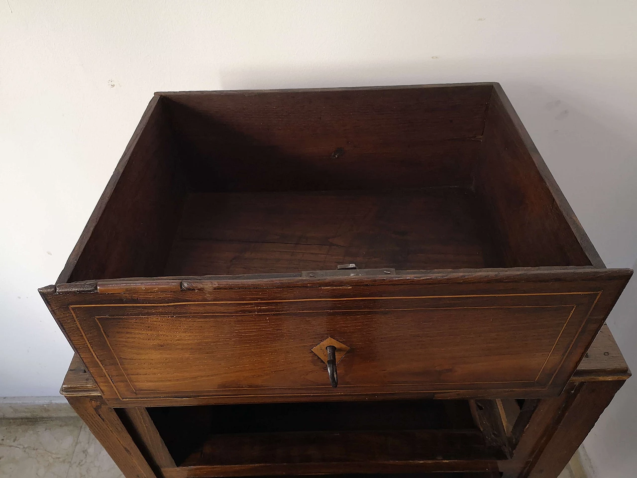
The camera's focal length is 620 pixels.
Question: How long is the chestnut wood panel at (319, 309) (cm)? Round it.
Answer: About 51cm.

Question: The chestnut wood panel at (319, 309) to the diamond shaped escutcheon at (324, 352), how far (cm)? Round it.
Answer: About 6cm.

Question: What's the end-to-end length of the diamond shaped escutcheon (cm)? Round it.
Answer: About 4cm.

